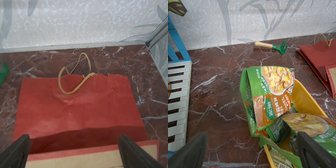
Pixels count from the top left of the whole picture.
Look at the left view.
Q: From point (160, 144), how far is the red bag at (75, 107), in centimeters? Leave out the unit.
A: 24.8
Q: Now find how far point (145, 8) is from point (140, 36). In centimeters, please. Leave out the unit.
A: 11.1
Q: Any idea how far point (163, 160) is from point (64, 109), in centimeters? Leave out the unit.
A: 28.4
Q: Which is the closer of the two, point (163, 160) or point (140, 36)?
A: point (163, 160)
